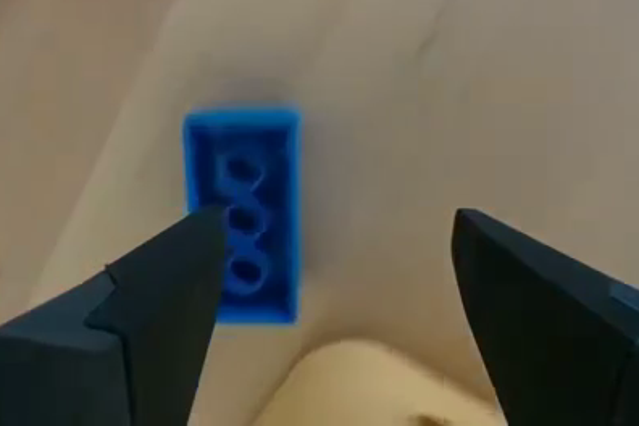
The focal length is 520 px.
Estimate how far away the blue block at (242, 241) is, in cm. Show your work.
Physical size ≈ 6.7 cm
Endpoints: (242, 108), (242, 323)
Size in pixels = 323 - 108 = 215 px
Depth = focal length · physical size / size in pixels = 520 · 6.7 / 215 = 16.2 cm
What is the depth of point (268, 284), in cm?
16.1
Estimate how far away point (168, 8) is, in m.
0.161
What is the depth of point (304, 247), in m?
0.178
